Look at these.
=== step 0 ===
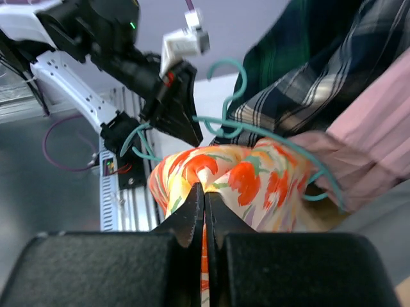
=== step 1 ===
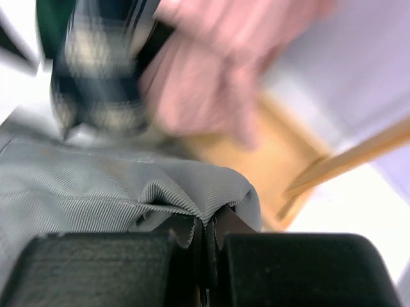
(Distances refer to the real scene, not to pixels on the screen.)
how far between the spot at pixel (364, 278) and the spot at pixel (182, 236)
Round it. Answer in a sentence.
The segment joining the spot at pixel (364, 278) and the spot at pixel (182, 236) has a length of 5 cm.
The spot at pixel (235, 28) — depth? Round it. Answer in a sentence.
The spot at pixel (235, 28) lies at roughly 20 cm from the camera.
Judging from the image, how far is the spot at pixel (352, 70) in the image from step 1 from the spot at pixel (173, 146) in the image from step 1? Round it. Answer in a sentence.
Measured in 3D, the distance from the spot at pixel (352, 70) in the image from step 1 to the spot at pixel (173, 146) in the image from step 1 is 46 cm.
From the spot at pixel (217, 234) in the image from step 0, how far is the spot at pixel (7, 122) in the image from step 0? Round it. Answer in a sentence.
Taking depth into account, the spot at pixel (217, 234) in the image from step 0 and the spot at pixel (7, 122) in the image from step 0 are 97 cm apart.
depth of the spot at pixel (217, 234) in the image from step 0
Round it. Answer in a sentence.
Measured from the camera, the spot at pixel (217, 234) in the image from step 0 is 8 cm away.
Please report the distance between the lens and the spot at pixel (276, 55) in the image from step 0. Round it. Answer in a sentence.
Relative to the camera, the spot at pixel (276, 55) in the image from step 0 sits at a depth of 34 cm.
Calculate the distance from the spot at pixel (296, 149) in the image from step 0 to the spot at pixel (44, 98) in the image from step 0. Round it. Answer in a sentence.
In the real scene, the spot at pixel (296, 149) in the image from step 0 and the spot at pixel (44, 98) in the image from step 0 are separated by 82 cm, point to point.
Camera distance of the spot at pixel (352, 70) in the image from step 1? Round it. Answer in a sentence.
The spot at pixel (352, 70) in the image from step 1 has a depth from the camera of 59 cm.
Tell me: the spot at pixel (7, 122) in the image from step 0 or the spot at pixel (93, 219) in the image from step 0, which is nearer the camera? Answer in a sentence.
Of the spot at pixel (7, 122) in the image from step 0 and the spot at pixel (93, 219) in the image from step 0, the shallower in depth is the spot at pixel (93, 219) in the image from step 0.
